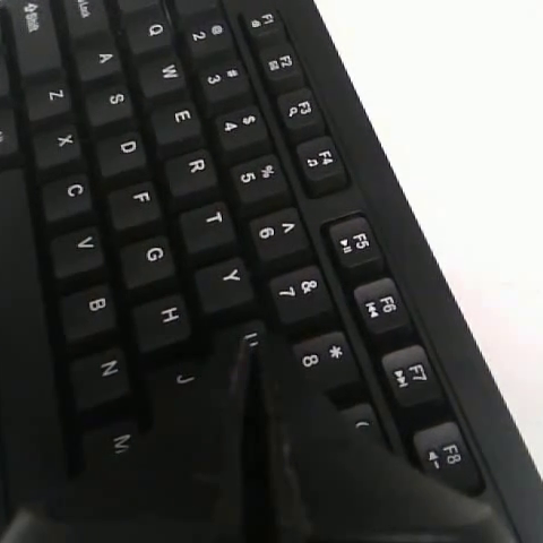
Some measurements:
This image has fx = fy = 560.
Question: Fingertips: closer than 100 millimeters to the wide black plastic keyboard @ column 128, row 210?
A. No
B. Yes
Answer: B.

